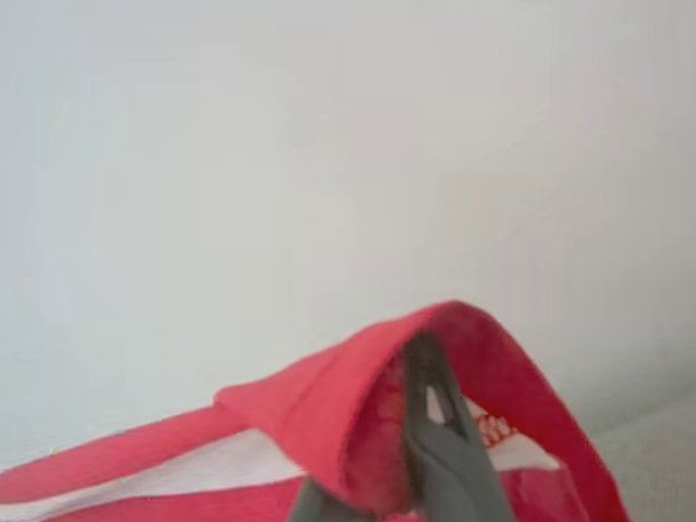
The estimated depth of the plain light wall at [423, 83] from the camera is 41.4cm.
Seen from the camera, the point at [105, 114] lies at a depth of 50.1cm.
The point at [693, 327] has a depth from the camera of 43.9cm.
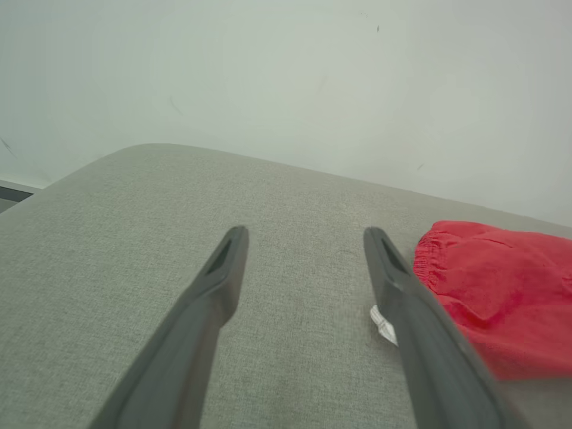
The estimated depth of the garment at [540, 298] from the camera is 24.4cm.
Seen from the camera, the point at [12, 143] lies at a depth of 73.8cm.
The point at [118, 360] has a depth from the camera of 18.5cm.
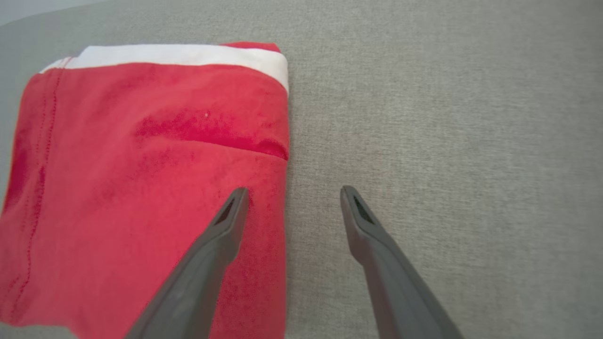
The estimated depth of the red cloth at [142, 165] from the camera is 11.6cm.
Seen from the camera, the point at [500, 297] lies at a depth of 10.9cm.
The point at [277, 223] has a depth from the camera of 11.7cm.
